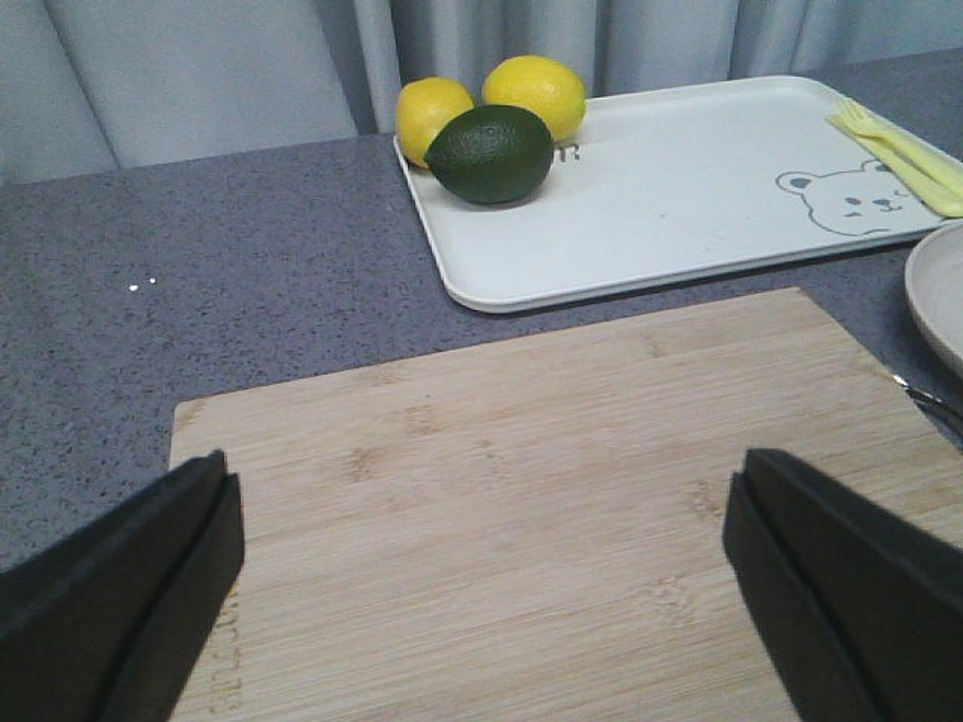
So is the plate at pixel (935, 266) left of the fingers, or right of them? right
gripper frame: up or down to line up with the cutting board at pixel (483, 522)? down
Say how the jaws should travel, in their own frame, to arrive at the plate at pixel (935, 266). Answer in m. right 0.258 m, down 0.042 m and forward 0.305 m
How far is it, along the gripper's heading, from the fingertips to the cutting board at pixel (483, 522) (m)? about 0.144 m
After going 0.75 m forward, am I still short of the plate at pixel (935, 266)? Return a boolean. false
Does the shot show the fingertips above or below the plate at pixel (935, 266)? below
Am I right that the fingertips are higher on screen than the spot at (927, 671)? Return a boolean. true
